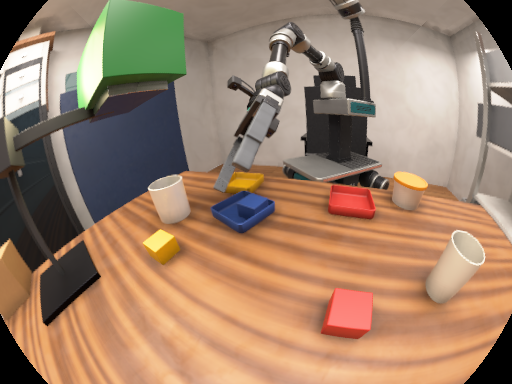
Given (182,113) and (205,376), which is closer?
(205,376)

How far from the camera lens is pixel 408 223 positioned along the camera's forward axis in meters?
0.272

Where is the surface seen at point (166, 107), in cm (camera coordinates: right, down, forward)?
(-92.2, -87.0, 144.2)

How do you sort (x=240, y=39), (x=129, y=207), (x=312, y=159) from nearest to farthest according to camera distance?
1. (x=129, y=207)
2. (x=312, y=159)
3. (x=240, y=39)

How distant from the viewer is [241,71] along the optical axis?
2.474 meters

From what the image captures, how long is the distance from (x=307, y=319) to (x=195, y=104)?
10.392 ft

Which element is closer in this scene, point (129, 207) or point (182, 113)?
point (129, 207)

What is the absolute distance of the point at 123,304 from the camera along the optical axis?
0.172m

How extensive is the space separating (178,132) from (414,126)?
324.3 cm

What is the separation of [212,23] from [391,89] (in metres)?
2.893

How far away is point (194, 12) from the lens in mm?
1270

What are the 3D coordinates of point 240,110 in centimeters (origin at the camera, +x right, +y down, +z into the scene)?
(-28.1, -147.6, 284.3)

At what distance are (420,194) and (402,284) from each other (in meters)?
0.254

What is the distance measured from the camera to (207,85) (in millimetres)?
2734

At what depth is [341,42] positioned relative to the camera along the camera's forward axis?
5.218 feet

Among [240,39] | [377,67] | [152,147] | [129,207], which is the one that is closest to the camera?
[129,207]

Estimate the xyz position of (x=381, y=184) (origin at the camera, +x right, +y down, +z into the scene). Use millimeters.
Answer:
(693, -41, 765)

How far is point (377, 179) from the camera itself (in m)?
0.793

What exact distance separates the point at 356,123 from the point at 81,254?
1.730 metres

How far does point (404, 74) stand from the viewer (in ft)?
4.472

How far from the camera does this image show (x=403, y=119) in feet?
5.554

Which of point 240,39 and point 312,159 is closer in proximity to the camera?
point 312,159

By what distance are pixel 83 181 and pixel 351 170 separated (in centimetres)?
180.0
